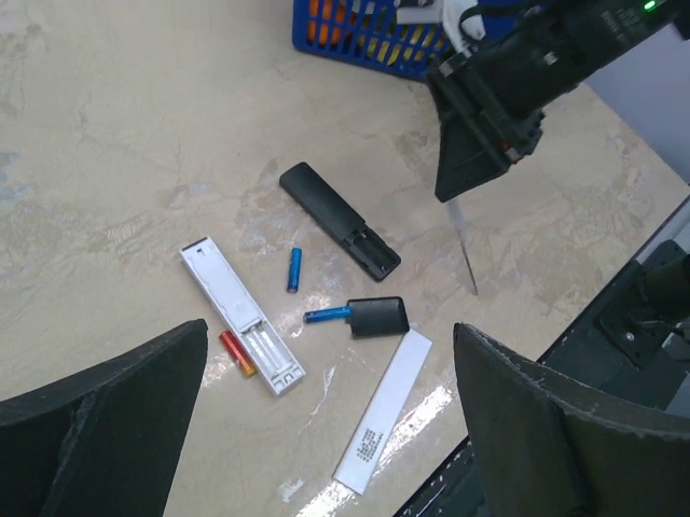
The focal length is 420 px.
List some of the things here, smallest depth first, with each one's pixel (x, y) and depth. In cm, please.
1. white rectangular strip: [359, 461]; 34.6 cm
2. white rectangular strip: [223, 288]; 35.7 cm
3. blue cylindrical battery: [337, 312]; 39.2 cm
4. black plastic case: [380, 317]; 40.2 cm
5. blue cylindrical battery: [295, 255]; 40.2 cm
6. black plastic case: [337, 218]; 42.9 cm
7. blue plastic basket: [359, 32]; 49.5 cm

